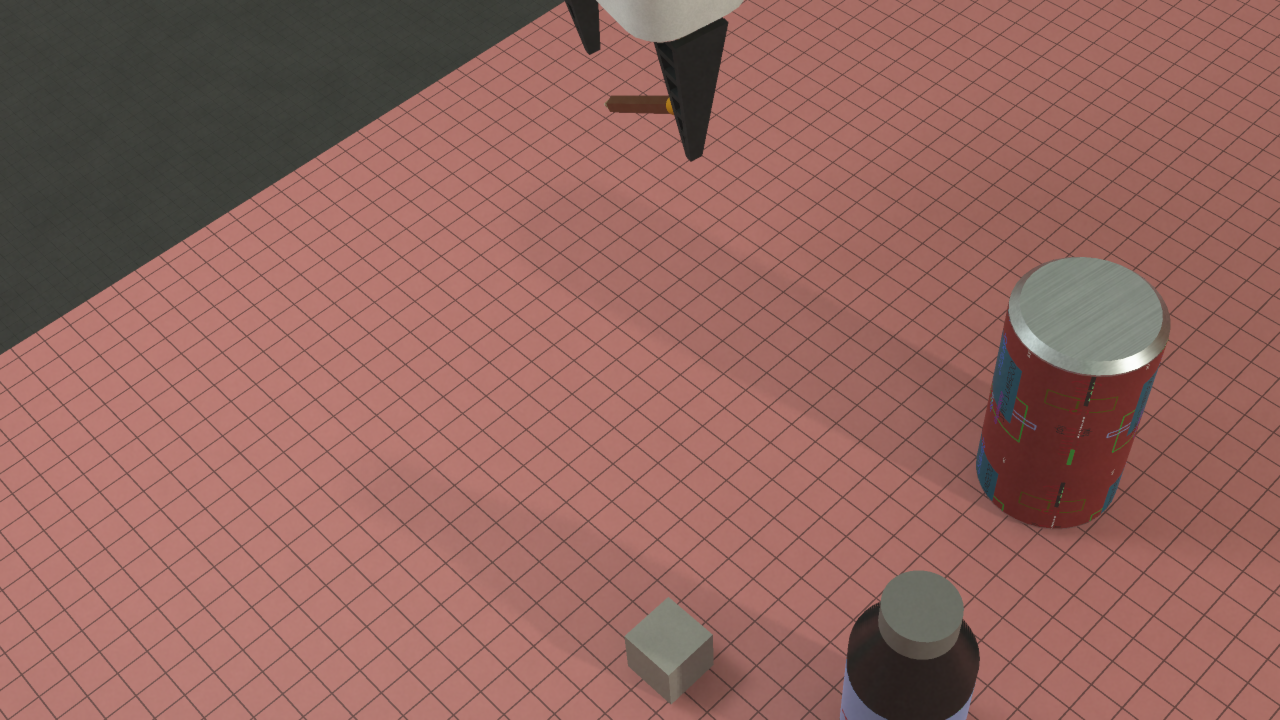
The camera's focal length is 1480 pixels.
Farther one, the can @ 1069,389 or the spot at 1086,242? The spot at 1086,242, it's more distant.
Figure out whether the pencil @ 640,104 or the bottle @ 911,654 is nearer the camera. I'd say the bottle.
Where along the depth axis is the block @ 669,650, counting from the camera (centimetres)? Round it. Somewhere near 63 cm.
